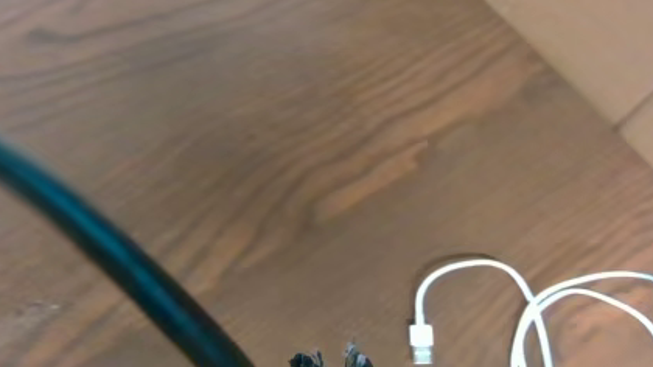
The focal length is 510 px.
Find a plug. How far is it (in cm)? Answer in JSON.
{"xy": [423, 339], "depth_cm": 34.7}
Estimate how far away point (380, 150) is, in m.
0.416
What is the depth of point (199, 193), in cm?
38.7
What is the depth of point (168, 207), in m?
0.380
